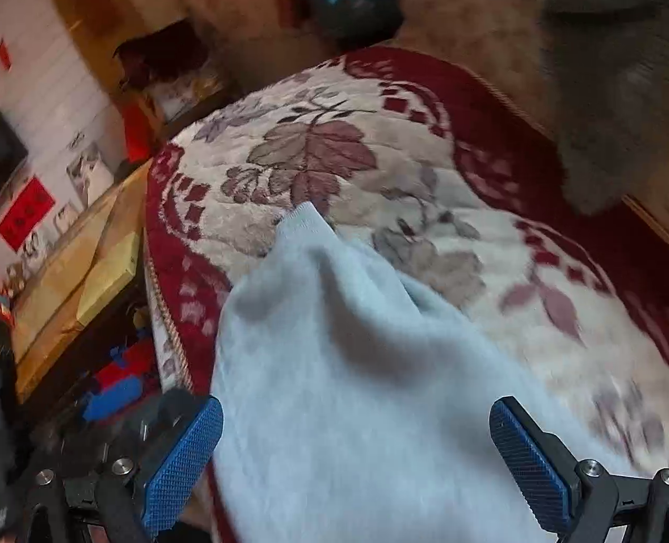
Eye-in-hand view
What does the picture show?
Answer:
A two-fingered gripper is positioned over a pale blue cloth lying on a cream and dark red cover with a leaf pattern, with a cluttered wooden surface off to the left.
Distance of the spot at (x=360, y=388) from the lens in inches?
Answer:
Approx. 7.0 inches
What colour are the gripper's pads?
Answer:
Blue
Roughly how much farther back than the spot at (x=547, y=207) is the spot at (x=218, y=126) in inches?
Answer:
Approx. 6.5 inches
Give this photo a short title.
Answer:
Gripper over cloth on patterned cover
